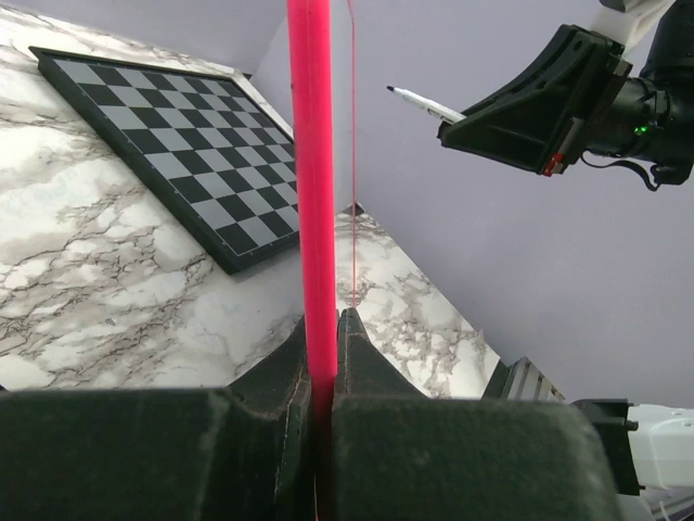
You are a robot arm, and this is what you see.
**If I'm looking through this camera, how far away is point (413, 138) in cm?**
72.2 cm

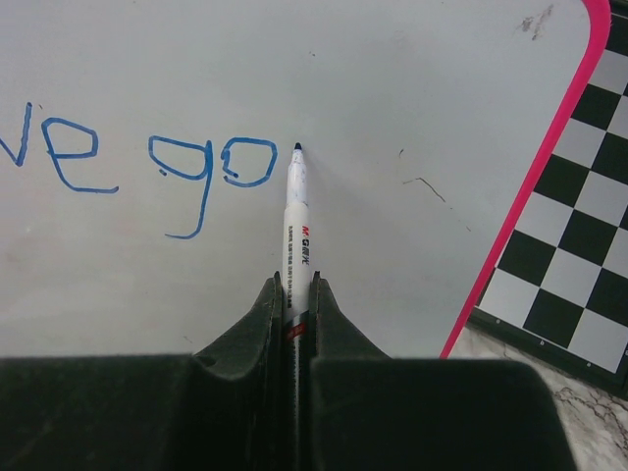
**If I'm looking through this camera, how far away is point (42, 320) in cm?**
27.2 cm

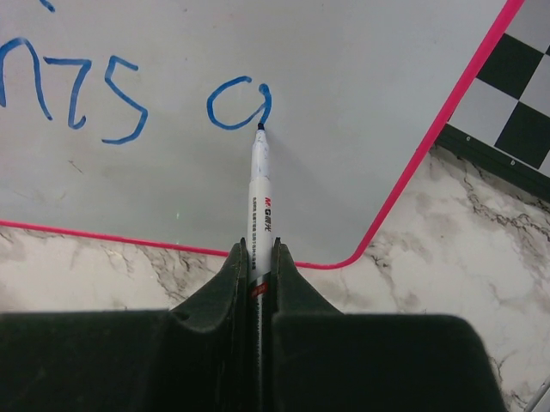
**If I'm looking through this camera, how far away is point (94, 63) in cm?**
15.2 cm

